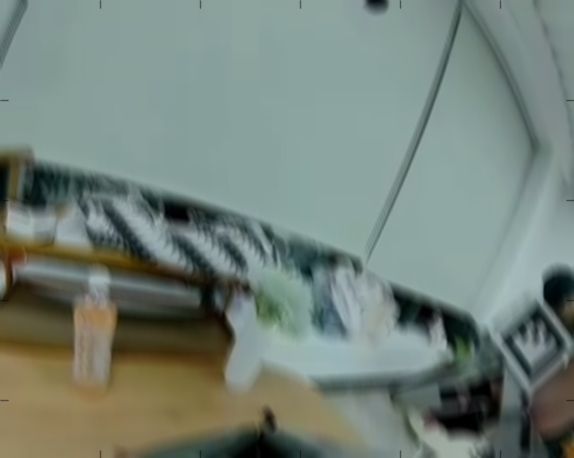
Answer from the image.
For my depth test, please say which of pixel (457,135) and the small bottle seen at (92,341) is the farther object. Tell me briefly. Pixel (457,135) is more distant.
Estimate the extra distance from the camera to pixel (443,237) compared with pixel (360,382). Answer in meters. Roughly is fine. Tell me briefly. 0.30 meters.
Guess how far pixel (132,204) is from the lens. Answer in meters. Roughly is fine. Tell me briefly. That's 0.57 meters.
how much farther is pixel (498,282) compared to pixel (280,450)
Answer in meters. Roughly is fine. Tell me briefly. 2.19 meters.
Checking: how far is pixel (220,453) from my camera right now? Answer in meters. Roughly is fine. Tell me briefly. 0.06 meters or so.
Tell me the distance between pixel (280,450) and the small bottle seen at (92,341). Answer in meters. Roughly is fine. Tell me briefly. 0.38 meters or so.
